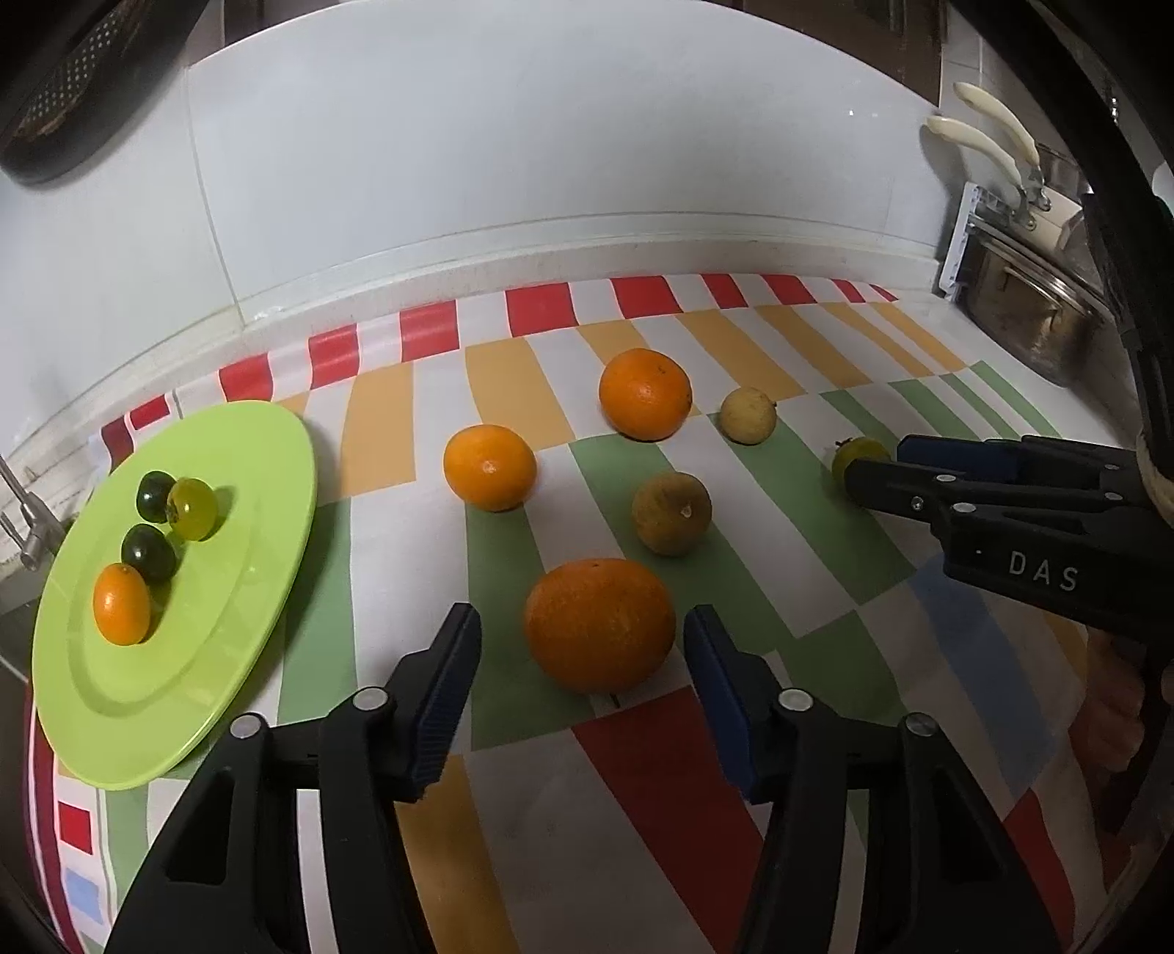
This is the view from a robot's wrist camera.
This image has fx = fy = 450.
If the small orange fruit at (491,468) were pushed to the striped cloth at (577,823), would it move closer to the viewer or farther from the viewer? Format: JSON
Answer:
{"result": "closer"}
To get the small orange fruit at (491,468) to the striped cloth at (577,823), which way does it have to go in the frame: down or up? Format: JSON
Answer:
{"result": "down"}
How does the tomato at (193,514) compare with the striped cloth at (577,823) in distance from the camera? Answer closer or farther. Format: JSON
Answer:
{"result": "farther"}
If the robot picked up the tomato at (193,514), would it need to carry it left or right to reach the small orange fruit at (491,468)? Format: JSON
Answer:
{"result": "right"}
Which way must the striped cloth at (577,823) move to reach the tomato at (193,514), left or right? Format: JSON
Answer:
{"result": "left"}
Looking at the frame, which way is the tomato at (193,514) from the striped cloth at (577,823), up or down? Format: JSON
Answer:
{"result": "up"}
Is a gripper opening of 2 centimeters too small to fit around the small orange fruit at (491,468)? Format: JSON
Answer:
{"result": true}
